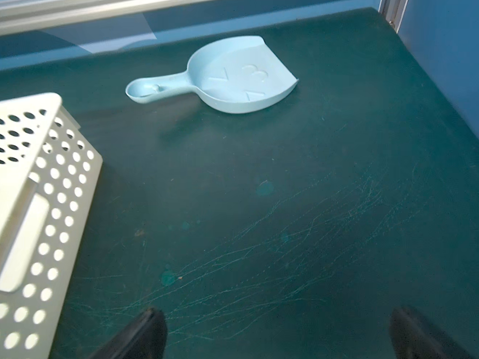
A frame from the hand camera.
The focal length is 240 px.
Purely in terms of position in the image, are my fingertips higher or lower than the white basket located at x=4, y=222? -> In the image, the fingertips appear lower than the white basket located at x=4, y=222.
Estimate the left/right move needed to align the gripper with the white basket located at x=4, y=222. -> That's 7.2 in to the left.
